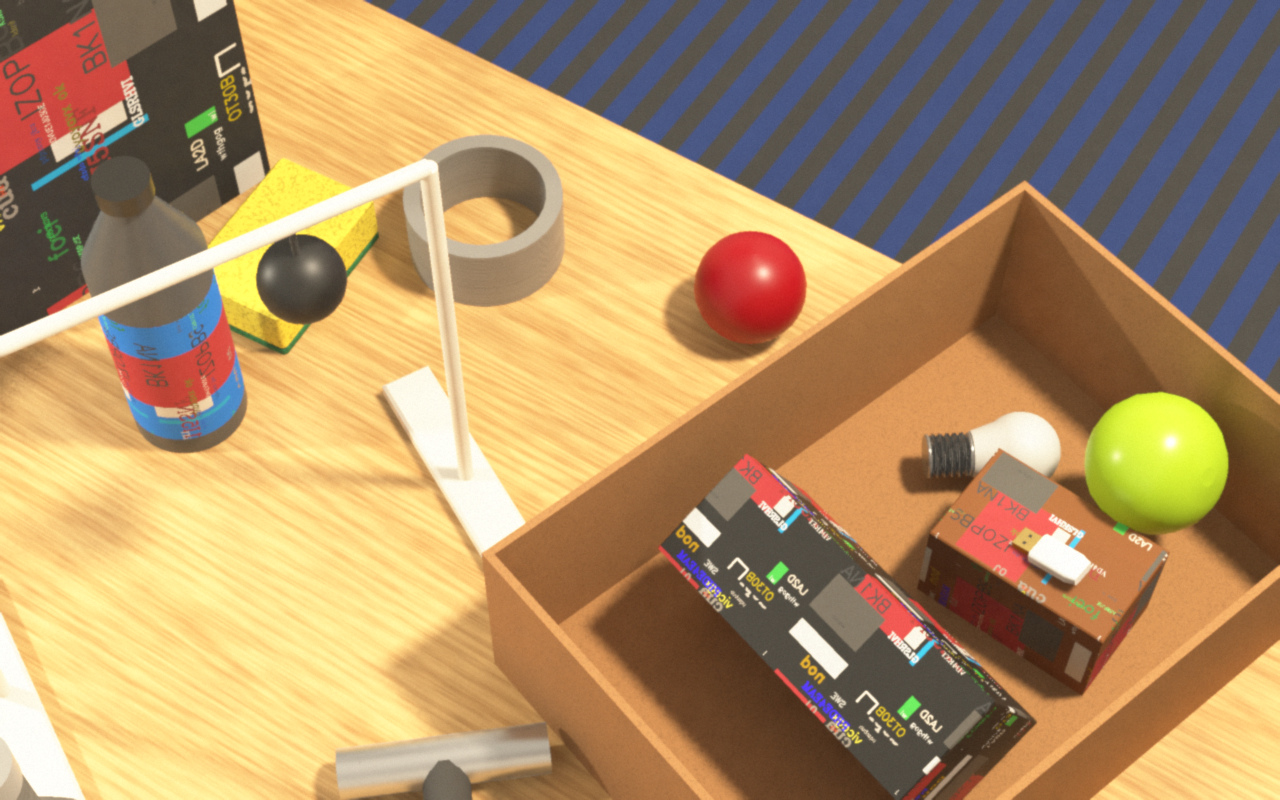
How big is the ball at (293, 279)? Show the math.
True span: about 4.2 cm
Edge pixels: (256, 279), (347, 279)
Span in the image = 347 - 256 = 91 px
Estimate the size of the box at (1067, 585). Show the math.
True span: about 11.4 cm
Edge pixels: (949, 509), (1131, 627)
Span in the image = sqrt((1131 - 949)^2 + (627 - 509)^2) = 217 px
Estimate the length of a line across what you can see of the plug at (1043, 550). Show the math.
True span: about 4.1 cm
Edge pixels: (1017, 536), (1084, 574)
Span in the image = sqrt((1084 - 1017)^2 + (574 - 536)^2) = 77 px
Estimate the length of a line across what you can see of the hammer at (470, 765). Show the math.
True span: about 10.9 cm
Edge pixels: (338, 782), (549, 755)
Span in the image = sqrt((549 - 338)^2 + (782 - 755)^2) = 213 px
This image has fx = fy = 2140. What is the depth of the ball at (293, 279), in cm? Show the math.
Depth = focal length * true span / span in the image = 2140 * 4.2 / 91 = 98.8 cm
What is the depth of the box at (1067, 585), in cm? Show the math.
Depth = focal length * true span / span in the image = 2140 * 11.4 / 217 = 112.4 cm
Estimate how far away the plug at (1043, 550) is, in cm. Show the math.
Depth = focal length * true span / span in the image = 2140 * 4.1 / 77 = 113.9 cm
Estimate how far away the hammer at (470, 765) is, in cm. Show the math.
Depth = focal length * true span / span in the image = 2140 * 10.9 / 213 = 109.5 cm
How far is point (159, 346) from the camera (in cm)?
115.2
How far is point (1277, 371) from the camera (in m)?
2.192
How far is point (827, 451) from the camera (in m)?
1.238
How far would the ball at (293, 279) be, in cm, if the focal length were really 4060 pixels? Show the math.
Depth = focal length * true span / span in the image = 4060 * 4.2 / 91 = 187.4 cm
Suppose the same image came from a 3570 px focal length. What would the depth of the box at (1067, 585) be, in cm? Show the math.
Depth = focal length * true span / span in the image = 3570 * 11.4 / 217 = 187.5 cm
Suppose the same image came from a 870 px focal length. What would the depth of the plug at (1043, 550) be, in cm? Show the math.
Depth = focal length * true span / span in the image = 870 * 4.1 / 77 = 46.3 cm
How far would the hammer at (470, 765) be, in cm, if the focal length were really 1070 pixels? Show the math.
Depth = focal length * true span / span in the image = 1070 * 10.9 / 213 = 54.8 cm
